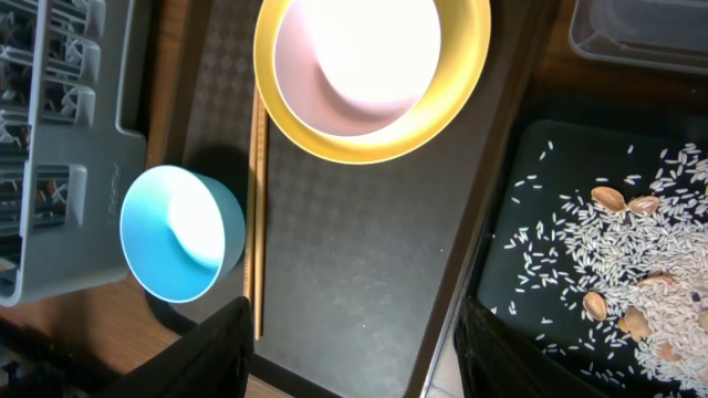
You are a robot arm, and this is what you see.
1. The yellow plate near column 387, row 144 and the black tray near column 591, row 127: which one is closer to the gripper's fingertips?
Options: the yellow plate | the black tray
the yellow plate
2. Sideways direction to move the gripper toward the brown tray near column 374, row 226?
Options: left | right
right
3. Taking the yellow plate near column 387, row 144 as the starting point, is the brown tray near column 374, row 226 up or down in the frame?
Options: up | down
down
